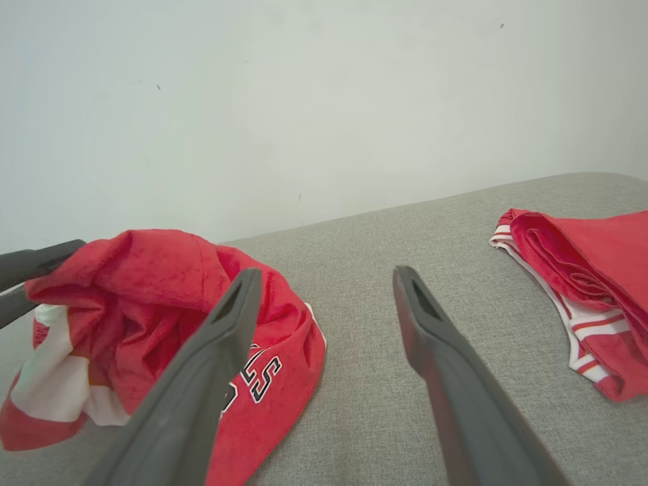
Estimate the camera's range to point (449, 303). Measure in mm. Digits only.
253

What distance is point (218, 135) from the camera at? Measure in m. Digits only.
0.61

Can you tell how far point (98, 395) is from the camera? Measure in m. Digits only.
0.21

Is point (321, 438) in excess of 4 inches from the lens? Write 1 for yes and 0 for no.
1

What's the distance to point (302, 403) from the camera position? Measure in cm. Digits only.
20

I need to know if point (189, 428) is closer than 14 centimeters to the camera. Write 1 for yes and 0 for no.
1

